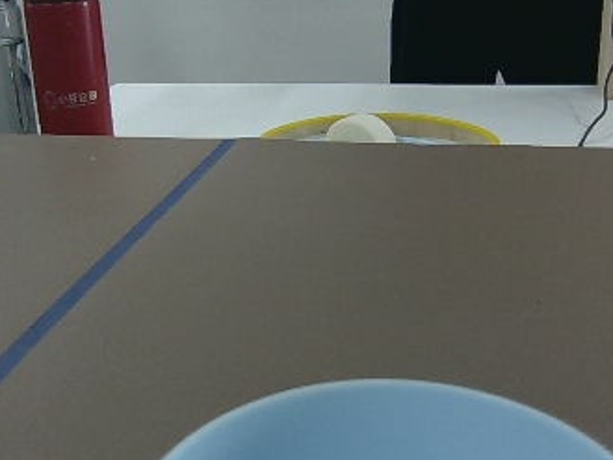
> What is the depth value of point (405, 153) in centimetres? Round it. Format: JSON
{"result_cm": 59}
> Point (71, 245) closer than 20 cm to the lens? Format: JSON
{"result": false}
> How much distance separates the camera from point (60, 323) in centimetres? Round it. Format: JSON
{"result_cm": 37}
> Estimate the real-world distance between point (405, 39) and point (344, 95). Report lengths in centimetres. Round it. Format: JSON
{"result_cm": 42}
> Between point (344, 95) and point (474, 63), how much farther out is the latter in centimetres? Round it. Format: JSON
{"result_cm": 33}
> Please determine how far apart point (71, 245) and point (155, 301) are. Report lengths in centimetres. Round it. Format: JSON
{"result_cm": 9}
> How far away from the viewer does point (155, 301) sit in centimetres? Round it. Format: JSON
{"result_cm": 39}
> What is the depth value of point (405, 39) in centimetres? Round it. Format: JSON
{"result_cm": 160}
